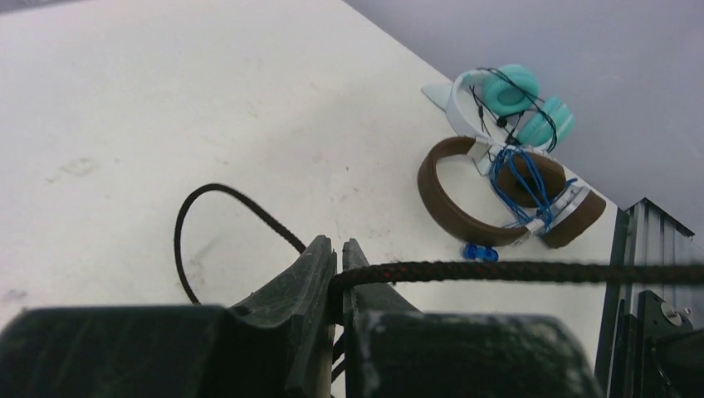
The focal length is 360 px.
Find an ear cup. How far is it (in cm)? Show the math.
Position in the image: (568, 230)
Edge pixels: (548, 246), (601, 198)
Size in the image = √((601 - 548)² + (246 - 198)²) = 72 px
Real size ≈ 8.1 cm
Distance from the camera = focal length · real size / size in the image = 360 · 8.1 / 72 = 40.5 cm
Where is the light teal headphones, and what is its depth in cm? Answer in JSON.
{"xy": [509, 84], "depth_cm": 55.3}
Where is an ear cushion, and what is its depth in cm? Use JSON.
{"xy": [550, 170], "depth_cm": 42.3}
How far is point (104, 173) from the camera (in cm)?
30.8
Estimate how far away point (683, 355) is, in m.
0.370
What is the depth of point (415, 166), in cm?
45.4
